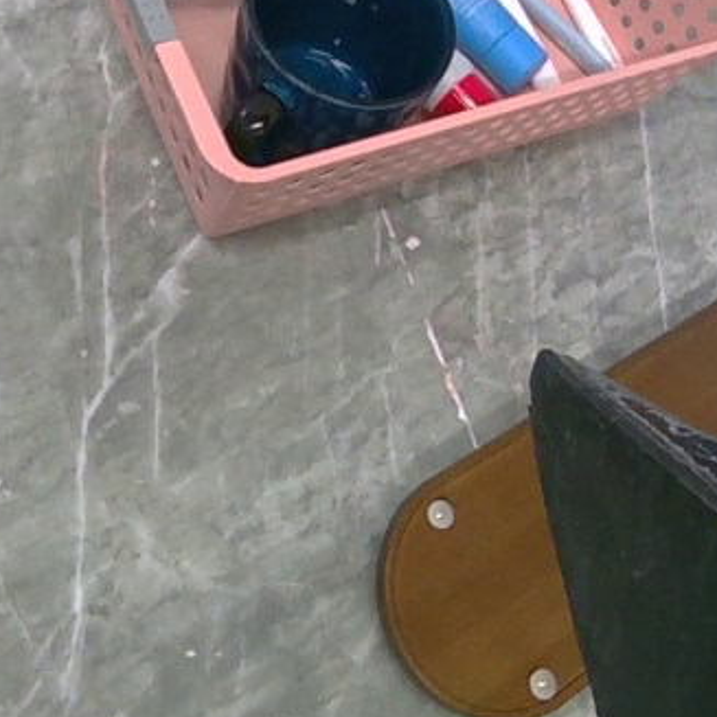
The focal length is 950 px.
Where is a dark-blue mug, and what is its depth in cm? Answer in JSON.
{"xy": [340, 55], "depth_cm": 45.6}
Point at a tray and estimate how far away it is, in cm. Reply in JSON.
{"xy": [669, 1], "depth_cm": 49.4}
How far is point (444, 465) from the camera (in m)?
0.423
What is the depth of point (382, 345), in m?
0.435
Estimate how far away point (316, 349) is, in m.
0.424
